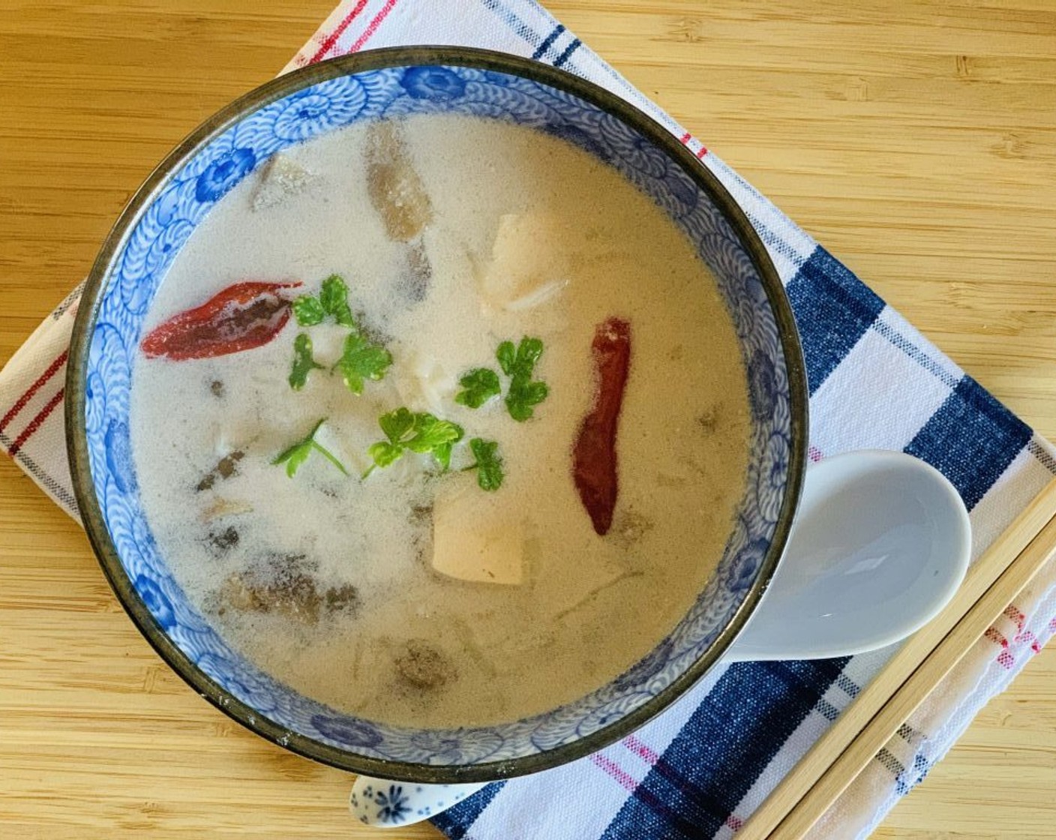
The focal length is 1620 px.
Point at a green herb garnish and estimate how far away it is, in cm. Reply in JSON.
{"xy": [414, 437], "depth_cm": 33.6}
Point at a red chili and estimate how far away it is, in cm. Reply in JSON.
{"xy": [602, 424], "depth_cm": 34.3}
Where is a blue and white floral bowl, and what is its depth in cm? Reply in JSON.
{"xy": [336, 111], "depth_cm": 33.9}
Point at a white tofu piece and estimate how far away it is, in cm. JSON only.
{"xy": [524, 263], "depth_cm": 34.5}
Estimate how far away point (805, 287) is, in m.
0.371
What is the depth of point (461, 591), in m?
0.343
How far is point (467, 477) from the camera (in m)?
0.343
